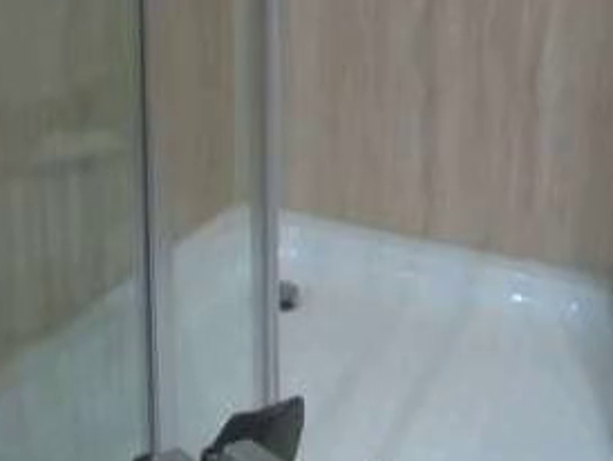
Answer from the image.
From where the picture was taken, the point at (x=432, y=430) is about 1.05 m away.
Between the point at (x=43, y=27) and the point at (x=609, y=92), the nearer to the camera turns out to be the point at (x=43, y=27).
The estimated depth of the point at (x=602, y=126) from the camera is 1.26 m.
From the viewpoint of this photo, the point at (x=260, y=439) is 0.19 m away.
